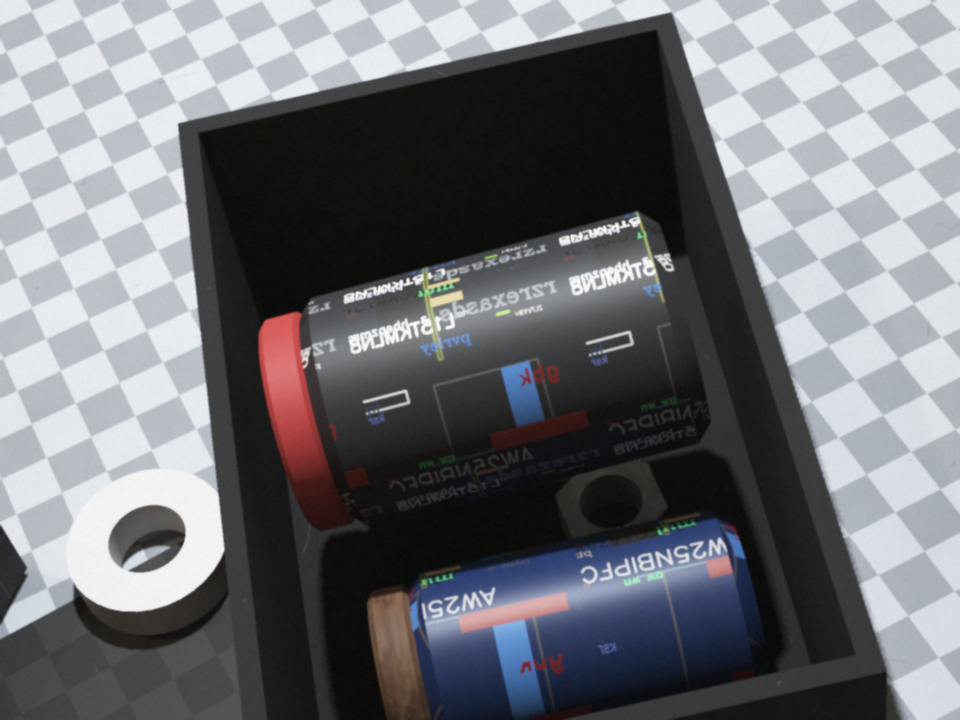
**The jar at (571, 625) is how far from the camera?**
Its depth is about 0.724 meters.

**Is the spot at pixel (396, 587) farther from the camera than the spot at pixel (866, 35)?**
No

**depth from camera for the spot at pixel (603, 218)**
It's 0.907 meters away.

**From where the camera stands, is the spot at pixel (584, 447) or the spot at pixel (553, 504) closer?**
Pretty sure it's the spot at pixel (584, 447).

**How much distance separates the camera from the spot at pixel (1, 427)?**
Around 0.910 meters.

